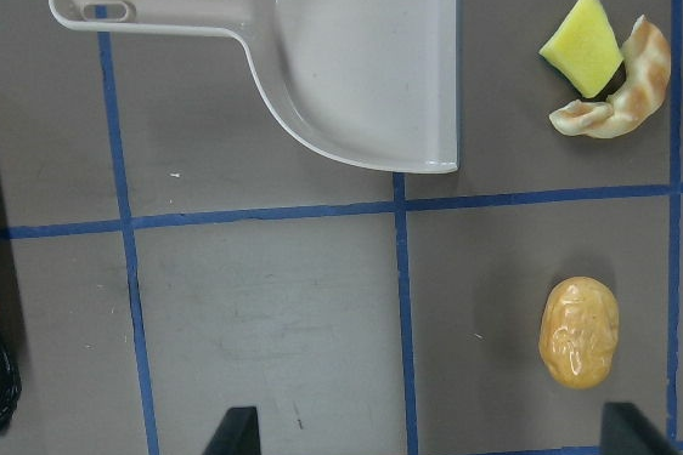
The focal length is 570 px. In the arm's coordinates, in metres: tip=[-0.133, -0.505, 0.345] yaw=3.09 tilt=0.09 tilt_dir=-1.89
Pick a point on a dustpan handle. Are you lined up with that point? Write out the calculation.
Dustpan handle: at (137, 7)
Spot straight below the gripper: (402, 268)
Error right in the picture ≈ -0.185 m
Error up in the picture ≈ 0.198 m
Picture right, in the arm's axes = (cos(yaw), sin(yaw)) = (cos(3.09), sin(3.09)) = (-0.999, 0.052)
Picture up, in the arm's axes = (-sin(yaw), cos(yaw)) = (-0.052, -0.999)
Move = error right × picture right + error up × picture up = -0.185 × (-0.999, 0.052) + 0.198 × (-0.052, -0.999) = (0.175, -0.207) m
Target = tip + move = (-0.133, -0.505) + (0.175, -0.207) = (0.042, -0.712) m
Distance to move = √(0.175² + (-0.207)²) = 0.271 m
Lined up (within 0.02 m)? 0.271 ≥ 0.02, so no
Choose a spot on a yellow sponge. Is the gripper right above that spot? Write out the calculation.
Yellow sponge: at (582, 50)
Spot straight below the gripper: (402, 268)
Error right in the picture ≈ 0.145 m
Error up in the picture ≈ 0.176 m
Picture right, in the arm's axes = (cos(yaw), sin(yaw)) = (cos(3.09), sin(3.09)) = (-0.999, 0.052)
Picture up, in the arm's axes = (-sin(yaw), cos(yaw)) = (-0.052, -0.999)
Move = error right × picture right + error up × picture up = 0.145 × (-0.999, 0.052) + 0.176 × (-0.052, -0.999) = (-0.154, -0.168) m
Target = tip + move = (-0.133, -0.505) + (-0.154, -0.168) = (-0.287, -0.673) m
Distance to move = √((-0.154)² + (-0.168)²) = 0.228 m
Lined up (within 0.02 m)? 0.228 ≥ 0.02, so no
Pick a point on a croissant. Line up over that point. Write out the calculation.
Croissant: at (639, 97)
Spot straight below the gripper: (402, 268)
Error right in the picture ≈ 0.194 m
Error up in the picture ≈ 0.139 m
Picture right, in the arm's axes = (cos(yaw), sin(yaw)) = (cos(3.09), sin(3.09)) = (-0.999, 0.052)
Picture up, in the arm's axes = (-sin(yaw), cos(yaw)) = (-0.052, -0.999)
Move = error right × picture right + error up × picture up = 0.194 × (-0.999, 0.052) + 0.139 × (-0.052, -0.999) = (-0.201, -0.129) m
Target = tip + move = (-0.133, -0.505) + (-0.201, -0.129) = (-0.334, -0.634) m
Distance to move = √((-0.201)² + (-0.129)²) = 0.239 m
Lined up before moving (within 0.02 m)? 0.239 ≥ 0.02, so no
